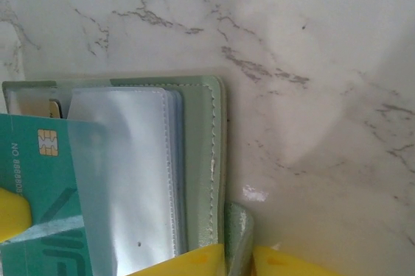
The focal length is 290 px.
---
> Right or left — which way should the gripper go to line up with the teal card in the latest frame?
left
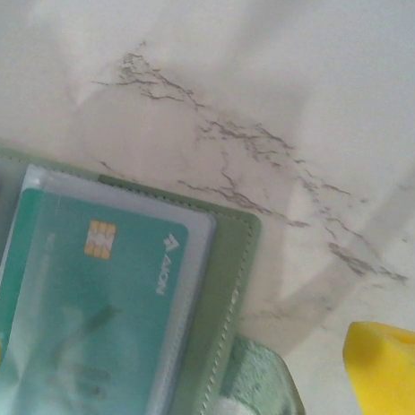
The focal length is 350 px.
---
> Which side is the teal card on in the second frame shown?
left
